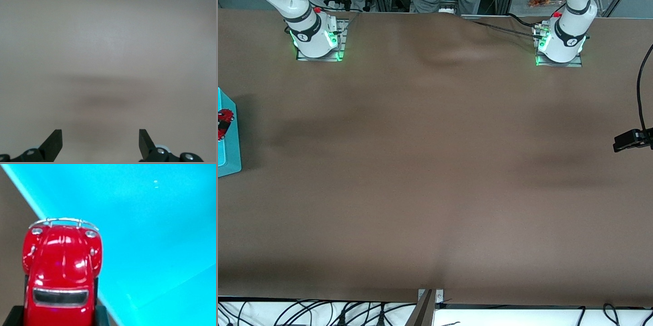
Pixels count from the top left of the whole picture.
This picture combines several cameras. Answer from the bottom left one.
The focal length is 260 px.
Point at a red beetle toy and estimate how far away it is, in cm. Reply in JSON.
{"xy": [60, 299], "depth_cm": 12.7}
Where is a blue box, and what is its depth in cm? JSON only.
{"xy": [142, 199], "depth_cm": 32.3}
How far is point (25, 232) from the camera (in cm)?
31.9
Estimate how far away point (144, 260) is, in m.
0.350
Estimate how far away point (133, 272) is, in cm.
35.4
